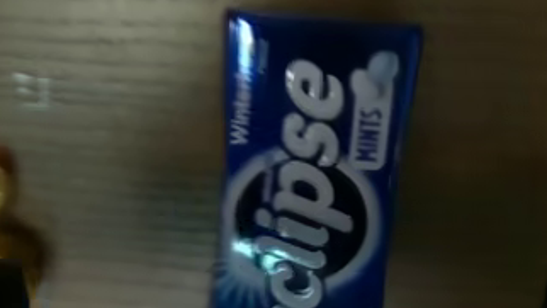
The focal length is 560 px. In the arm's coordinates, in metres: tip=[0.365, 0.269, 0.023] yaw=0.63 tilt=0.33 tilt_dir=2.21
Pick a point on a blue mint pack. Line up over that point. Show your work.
Blue mint pack: at (311, 215)
Going straight down, the gripper lands at: (293, 244)
Error right in the image: about 0.004 m
Error up in the image: about 0.006 m
Image right, in the arm's axes = (cos(yaw), sin(yaw)) = (cos(0.63), sin(0.63)) = (0.808, 0.589)
Image up, in the arm's axes = (-sin(yaw), cos(yaw)) = (-0.589, 0.808)
Move = error right * image right + error up * image up = 0.004 * (0.808, 0.589) + 0.006 * (-0.589, 0.808) = (0.000, 0.007) m
Target = tip + move = (0.365, 0.269) + (0.000, 0.007) = (0.365, 0.276) m
Distance to move = sqrt(0.000^2 + 0.007^2) = 0.007 m
Already lined up (within 0.02 m)? 0.007 < 0.02, so yes
